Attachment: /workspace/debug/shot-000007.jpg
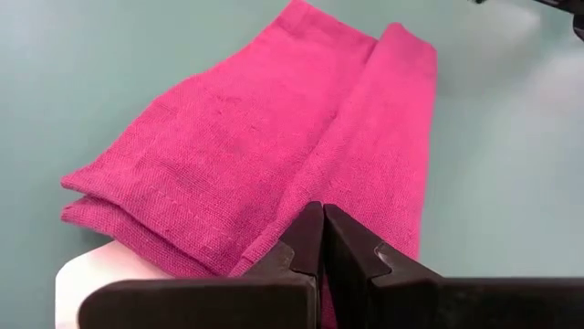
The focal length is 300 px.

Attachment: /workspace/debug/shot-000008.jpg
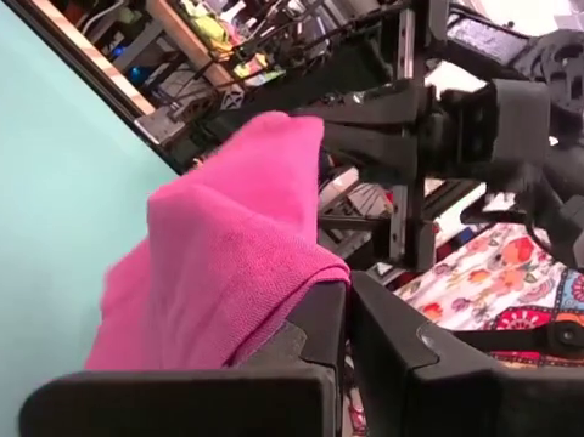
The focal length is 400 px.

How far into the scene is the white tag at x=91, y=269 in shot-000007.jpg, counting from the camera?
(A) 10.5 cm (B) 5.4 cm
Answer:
A
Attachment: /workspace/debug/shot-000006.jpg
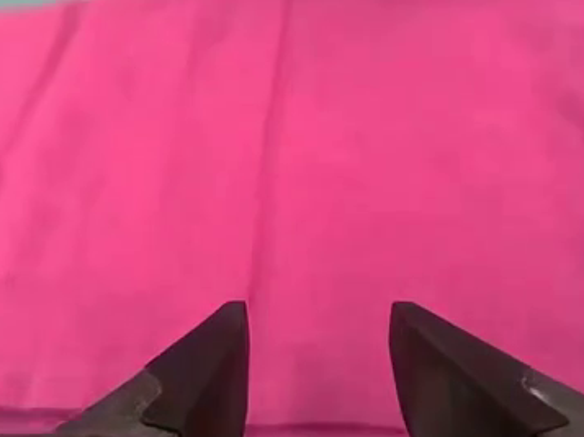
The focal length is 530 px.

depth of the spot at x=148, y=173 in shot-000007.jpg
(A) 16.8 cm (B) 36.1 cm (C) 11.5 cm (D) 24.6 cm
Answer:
C
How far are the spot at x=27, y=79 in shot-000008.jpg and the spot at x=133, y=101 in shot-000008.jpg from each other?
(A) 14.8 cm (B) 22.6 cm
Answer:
B
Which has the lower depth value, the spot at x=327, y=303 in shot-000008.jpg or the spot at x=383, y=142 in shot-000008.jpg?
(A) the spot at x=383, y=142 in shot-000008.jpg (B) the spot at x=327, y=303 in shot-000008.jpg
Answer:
B
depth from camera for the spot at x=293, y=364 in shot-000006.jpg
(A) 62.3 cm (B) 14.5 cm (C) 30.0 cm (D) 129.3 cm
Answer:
B
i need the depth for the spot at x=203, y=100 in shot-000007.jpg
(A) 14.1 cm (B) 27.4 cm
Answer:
A
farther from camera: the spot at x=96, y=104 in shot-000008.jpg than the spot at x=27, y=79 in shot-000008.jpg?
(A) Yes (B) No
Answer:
A
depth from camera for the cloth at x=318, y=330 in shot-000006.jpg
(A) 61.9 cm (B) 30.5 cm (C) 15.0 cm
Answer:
C
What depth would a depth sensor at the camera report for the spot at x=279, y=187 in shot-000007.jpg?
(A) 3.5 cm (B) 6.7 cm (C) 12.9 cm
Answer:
C
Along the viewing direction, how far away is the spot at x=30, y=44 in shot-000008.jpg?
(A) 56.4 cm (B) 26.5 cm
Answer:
A
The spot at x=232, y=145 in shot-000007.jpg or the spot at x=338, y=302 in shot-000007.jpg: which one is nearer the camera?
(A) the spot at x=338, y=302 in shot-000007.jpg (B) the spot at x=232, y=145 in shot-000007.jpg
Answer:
A
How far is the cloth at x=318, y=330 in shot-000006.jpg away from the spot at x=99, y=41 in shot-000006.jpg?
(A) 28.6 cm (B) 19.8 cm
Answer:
B
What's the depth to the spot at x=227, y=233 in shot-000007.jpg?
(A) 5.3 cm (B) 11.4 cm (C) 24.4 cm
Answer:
B
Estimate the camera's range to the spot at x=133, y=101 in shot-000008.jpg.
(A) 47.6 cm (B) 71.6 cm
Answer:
B
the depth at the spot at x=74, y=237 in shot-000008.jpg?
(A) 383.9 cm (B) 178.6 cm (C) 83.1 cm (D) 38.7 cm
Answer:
D
